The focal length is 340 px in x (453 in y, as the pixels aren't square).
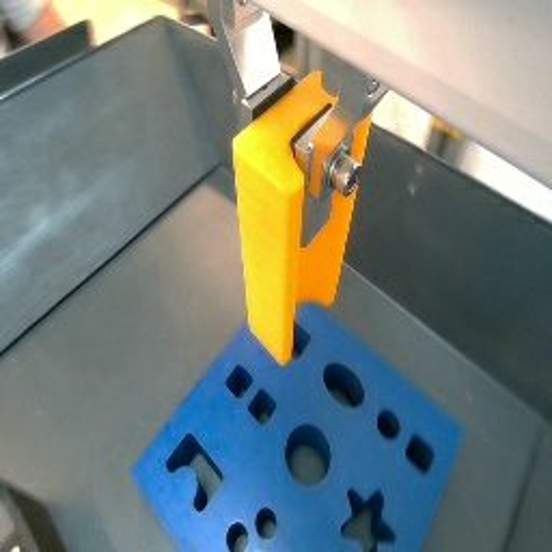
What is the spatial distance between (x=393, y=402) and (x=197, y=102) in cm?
45.7

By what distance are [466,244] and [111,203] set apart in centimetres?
47.1

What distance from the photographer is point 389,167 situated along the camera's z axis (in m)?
0.387

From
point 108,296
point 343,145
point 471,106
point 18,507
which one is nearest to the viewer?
point 471,106

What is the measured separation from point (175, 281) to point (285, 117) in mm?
389

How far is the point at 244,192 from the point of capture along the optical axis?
0.412 ft

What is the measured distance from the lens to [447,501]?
340mm

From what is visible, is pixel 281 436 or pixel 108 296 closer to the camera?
pixel 281 436

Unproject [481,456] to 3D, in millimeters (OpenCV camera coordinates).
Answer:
(229, 146, 360)

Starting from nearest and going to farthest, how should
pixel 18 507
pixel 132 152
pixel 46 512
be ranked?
pixel 18 507 → pixel 46 512 → pixel 132 152

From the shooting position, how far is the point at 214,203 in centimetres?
55.9

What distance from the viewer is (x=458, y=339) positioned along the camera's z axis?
16.22 inches

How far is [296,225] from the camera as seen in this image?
0.400 ft

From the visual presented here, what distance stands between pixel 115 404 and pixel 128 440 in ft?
0.134

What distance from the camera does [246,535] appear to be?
0.304 m

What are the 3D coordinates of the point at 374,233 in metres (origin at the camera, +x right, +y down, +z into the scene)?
(0.136, -0.041, 0.438)

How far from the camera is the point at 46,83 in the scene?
0.425 meters

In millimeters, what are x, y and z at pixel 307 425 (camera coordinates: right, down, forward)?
(37, 112, 334)

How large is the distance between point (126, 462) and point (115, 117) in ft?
1.156

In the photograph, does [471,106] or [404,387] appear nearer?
[471,106]

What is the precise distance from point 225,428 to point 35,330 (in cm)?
30.3

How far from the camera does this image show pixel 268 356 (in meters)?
0.367

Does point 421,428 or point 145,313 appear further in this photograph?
point 145,313
